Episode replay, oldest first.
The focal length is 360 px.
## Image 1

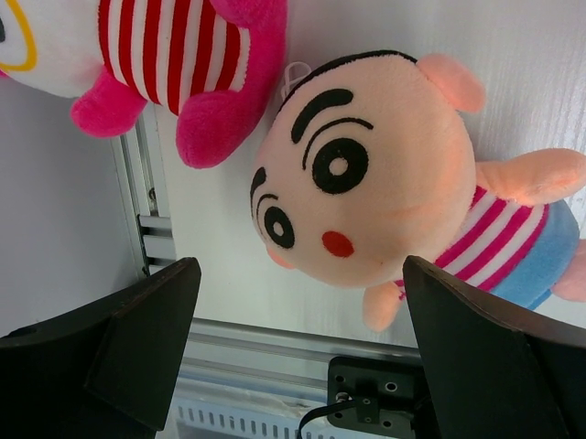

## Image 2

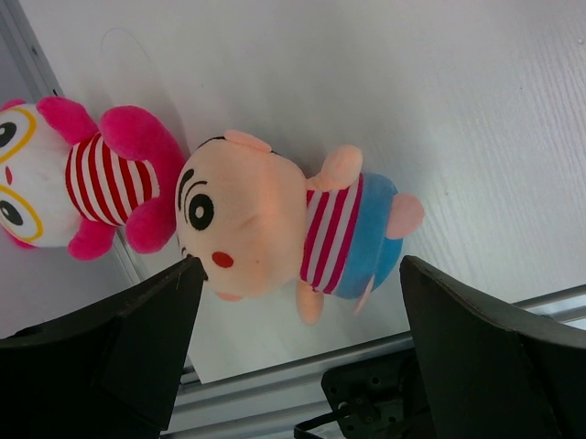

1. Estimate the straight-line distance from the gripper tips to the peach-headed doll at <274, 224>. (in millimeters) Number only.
75
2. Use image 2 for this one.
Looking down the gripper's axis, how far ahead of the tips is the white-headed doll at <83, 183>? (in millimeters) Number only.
117
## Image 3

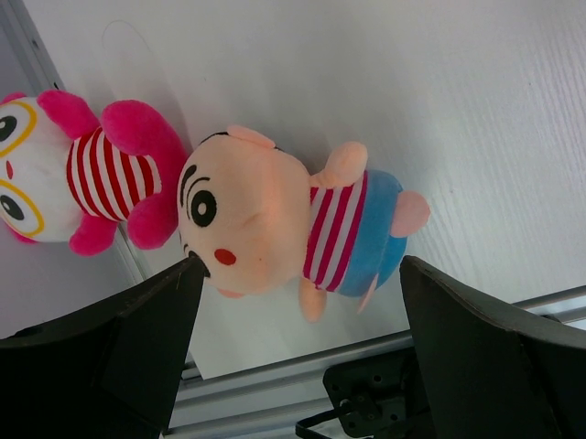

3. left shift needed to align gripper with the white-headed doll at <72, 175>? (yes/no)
Yes
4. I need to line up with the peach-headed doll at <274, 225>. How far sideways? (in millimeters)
15 left
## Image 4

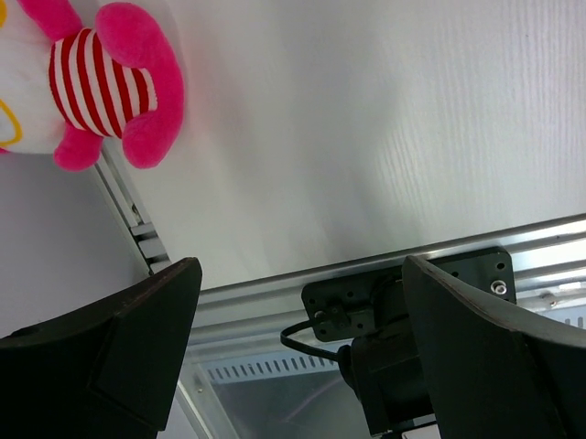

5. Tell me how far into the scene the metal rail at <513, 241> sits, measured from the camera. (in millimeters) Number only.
322
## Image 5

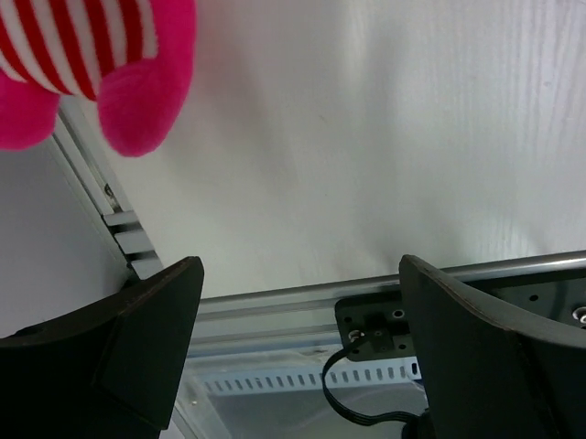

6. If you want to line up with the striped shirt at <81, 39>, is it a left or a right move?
left
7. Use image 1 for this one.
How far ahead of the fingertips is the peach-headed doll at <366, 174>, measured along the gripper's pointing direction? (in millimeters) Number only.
18
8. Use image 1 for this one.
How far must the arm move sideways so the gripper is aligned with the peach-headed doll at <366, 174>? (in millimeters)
25 right
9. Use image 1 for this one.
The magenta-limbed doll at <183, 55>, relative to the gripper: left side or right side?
left
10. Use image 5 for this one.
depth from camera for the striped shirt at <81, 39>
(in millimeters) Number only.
148
